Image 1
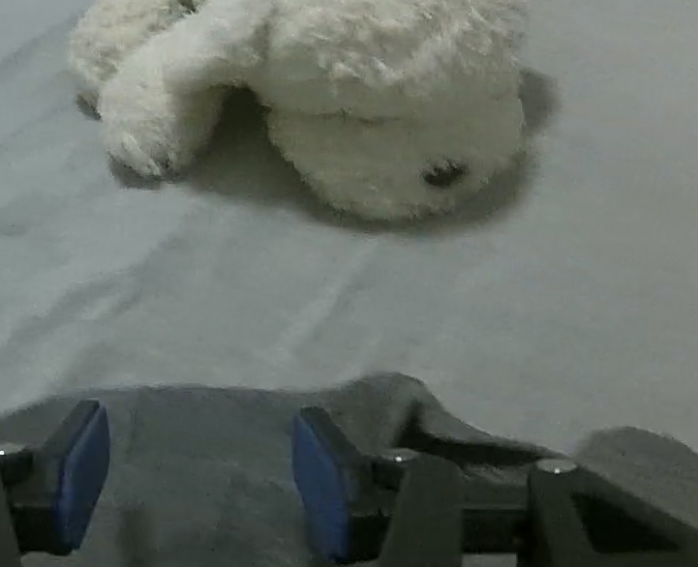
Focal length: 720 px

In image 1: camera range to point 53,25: 47.4 cm
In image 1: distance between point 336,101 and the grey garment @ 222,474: 15.2 cm
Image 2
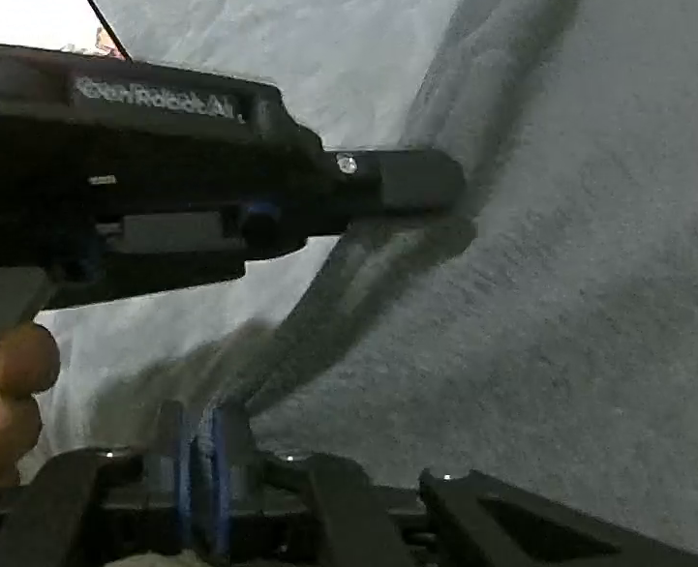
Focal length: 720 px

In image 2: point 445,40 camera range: 32.1 cm
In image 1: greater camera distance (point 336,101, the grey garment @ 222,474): point 336,101
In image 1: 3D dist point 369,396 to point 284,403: 2.9 cm
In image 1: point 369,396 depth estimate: 24.5 cm
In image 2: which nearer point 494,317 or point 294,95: point 494,317
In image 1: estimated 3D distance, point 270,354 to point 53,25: 35.1 cm
